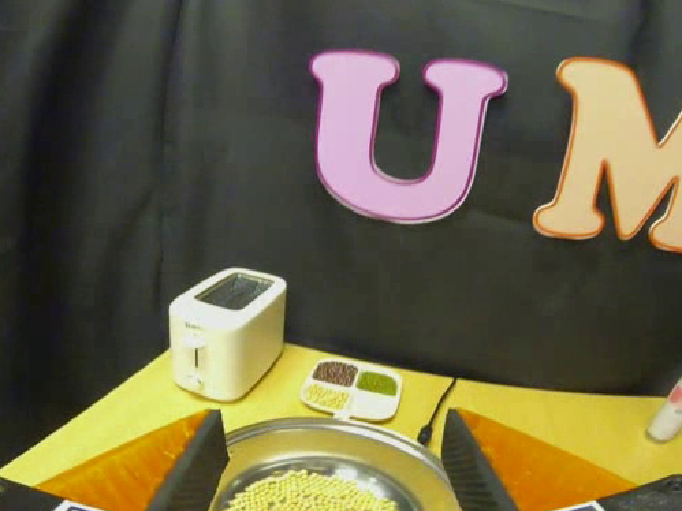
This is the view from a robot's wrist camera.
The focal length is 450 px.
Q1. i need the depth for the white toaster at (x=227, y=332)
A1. Somewhere near 55.0cm.

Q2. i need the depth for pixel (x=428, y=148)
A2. Somewhere near 61.8cm.

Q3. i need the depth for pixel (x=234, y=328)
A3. Somewhere near 55.7cm.

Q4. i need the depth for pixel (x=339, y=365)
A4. Somewhere near 71.7cm.

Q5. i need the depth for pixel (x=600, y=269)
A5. Somewhere near 59.3cm.

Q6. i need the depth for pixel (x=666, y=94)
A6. Somewhere near 46.3cm.

